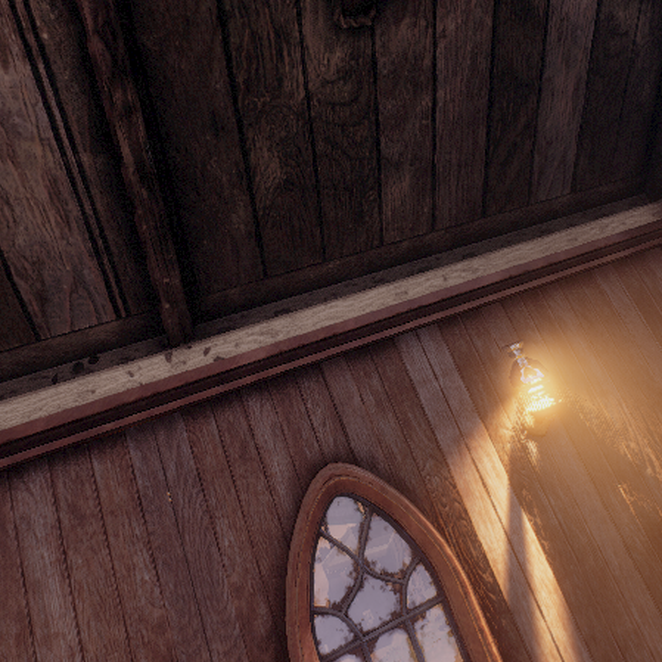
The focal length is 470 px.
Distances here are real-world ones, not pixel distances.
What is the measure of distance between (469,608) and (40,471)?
108 inches

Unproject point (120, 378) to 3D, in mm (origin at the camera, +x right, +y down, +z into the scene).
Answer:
(-1368, 291, 3020)

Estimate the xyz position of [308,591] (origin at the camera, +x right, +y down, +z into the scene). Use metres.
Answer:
(-0.15, 1.54, 3.02)

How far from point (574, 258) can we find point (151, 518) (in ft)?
12.6

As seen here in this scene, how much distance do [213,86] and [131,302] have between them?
1.50 metres

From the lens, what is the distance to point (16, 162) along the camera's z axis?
7.99 feet

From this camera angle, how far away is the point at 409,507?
3252 millimetres

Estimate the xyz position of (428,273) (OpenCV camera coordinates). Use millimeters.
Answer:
(757, -474, 3748)

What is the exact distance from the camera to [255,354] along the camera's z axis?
3.26 metres

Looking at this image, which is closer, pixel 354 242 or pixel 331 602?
pixel 354 242

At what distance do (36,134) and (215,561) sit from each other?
2683mm

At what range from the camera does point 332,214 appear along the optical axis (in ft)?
11.2

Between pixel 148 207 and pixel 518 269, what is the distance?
9.60 ft

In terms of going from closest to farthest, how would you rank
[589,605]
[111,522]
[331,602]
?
[111,522] < [589,605] < [331,602]

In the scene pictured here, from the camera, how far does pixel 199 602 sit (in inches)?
115

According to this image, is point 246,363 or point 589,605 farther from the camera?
point 589,605

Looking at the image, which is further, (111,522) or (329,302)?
(329,302)

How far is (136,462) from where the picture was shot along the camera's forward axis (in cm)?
301

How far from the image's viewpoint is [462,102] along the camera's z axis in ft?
11.2

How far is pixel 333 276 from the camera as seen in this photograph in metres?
3.69

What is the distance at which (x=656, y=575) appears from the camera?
3.62 meters

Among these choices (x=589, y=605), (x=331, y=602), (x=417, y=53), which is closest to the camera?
(x=417, y=53)

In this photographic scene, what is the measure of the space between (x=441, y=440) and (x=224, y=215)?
218cm
